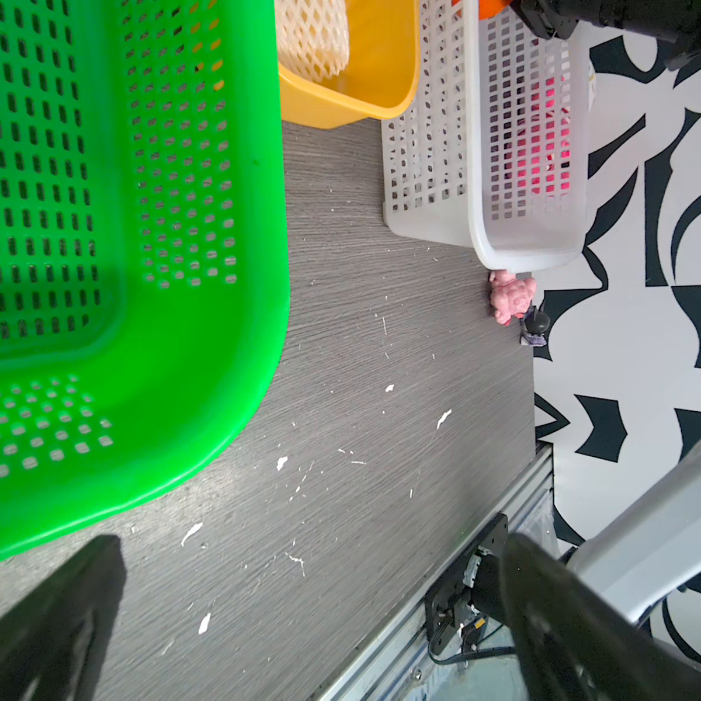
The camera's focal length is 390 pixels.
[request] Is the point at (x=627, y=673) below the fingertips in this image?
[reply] Yes.
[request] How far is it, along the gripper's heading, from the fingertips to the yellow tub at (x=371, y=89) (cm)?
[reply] Around 26.3cm to go.
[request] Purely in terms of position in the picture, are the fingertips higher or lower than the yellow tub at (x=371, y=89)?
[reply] The fingertips are lower in the picture.
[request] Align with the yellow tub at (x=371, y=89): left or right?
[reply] Right, I think.
